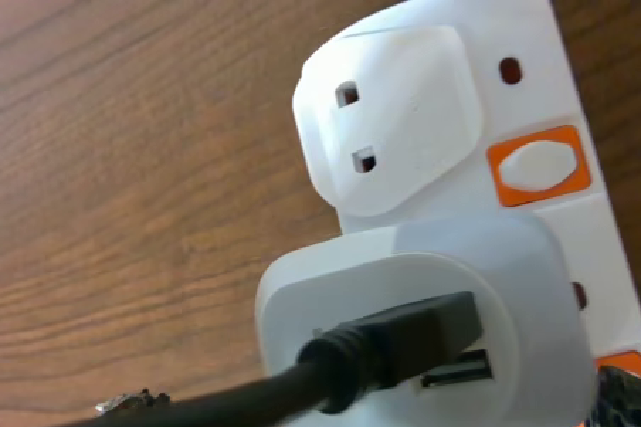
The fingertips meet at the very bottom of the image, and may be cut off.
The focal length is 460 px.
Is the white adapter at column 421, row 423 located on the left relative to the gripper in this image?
no

